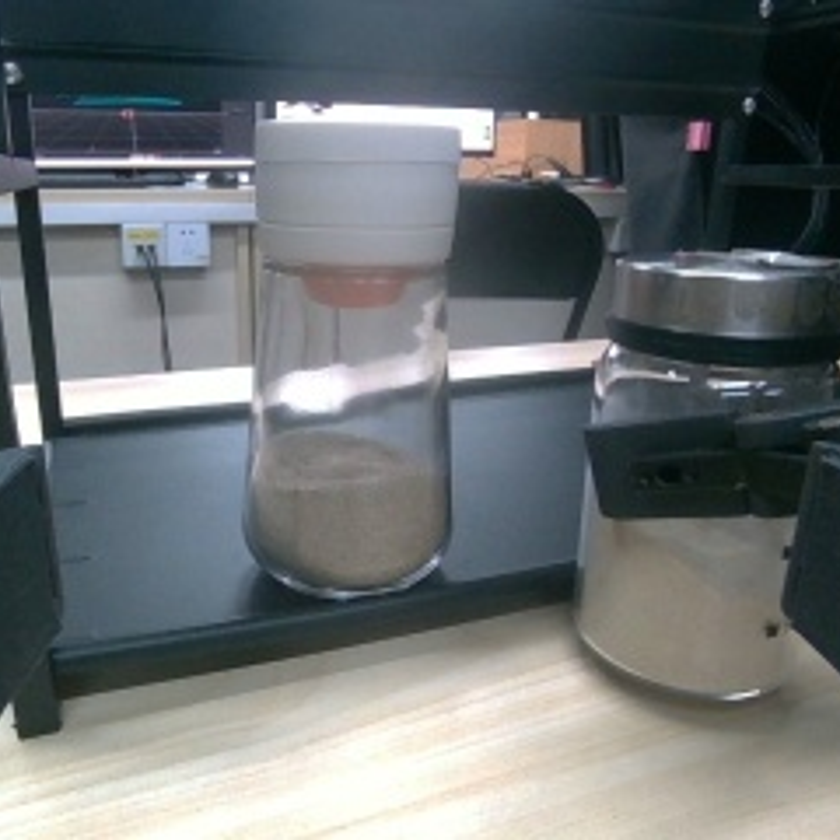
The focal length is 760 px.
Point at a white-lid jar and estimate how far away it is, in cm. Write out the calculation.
Pixel: (348, 351)
Opposite edges: (345, 597), (359, 125)
Apparent size = √((359 − 345)² + (597 − 125)²) = 472 px
Actual size ≈ 14.8 cm
Depth = focal length × actual size ÷ apparent size = 760 × 14.8 ÷ 472 = 23.8 cm
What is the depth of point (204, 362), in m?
1.773
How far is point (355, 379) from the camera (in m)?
0.240
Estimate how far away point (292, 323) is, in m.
0.235
